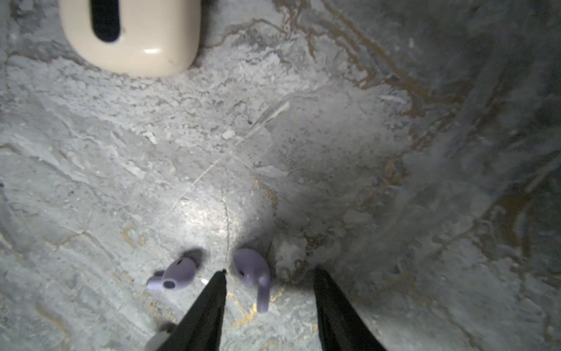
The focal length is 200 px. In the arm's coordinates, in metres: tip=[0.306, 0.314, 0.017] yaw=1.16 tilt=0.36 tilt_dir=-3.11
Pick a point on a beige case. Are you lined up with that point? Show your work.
Beige case: at (130, 37)
Spot straight below the gripper: (268, 280)
Gap right in the image ~ -0.046 m
Gap up in the image ~ 0.098 m
Image right, in the arm's axes = (cos(yaw), sin(yaw)) = (cos(1.16), sin(1.16)) = (0.399, 0.917)
Image up, in the arm's axes = (-sin(yaw), cos(yaw)) = (-0.917, 0.399)
Move = gap right * image right + gap up * image up = -0.046 * (0.399, 0.917) + 0.098 * (-0.917, 0.399) = (-0.108, -0.003) m
Goal = tip + move = (0.306, 0.314) + (-0.108, -0.003) = (0.198, 0.311) m
Distance to move = sqrt((-0.108)**2 + (-0.003)**2) = 0.108 m
Lined up (within 0.02 m)? 0.108 >= 0.02, so no
